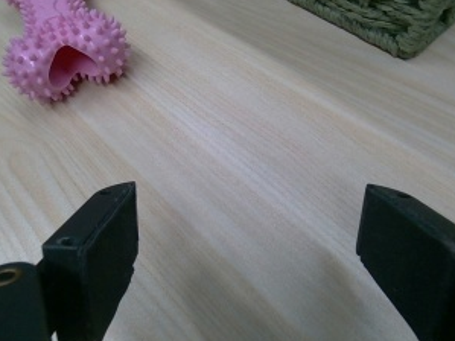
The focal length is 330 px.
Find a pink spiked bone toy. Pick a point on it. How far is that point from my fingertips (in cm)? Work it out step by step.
Where the fingertips would meet: pixel (241, 203), depth ≈ 11.2 cm
Pink spiked bone toy: pixel (72, 46), depth ≈ 15.7 cm
Ahead = object depth - fingertip depth = 15.7 - 11.2 = 4.5 cm
Right of the fingertips ≈ -7.7 cm
Down from the fingertips ≈ -7.2 cm
Distance = √(ahead² + right² + down²) = √(4.5² + (-7.7)² + (-7.2)²) = 11.5 cm
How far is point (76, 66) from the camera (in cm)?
16.2
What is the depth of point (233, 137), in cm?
14.7
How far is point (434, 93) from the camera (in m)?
0.149
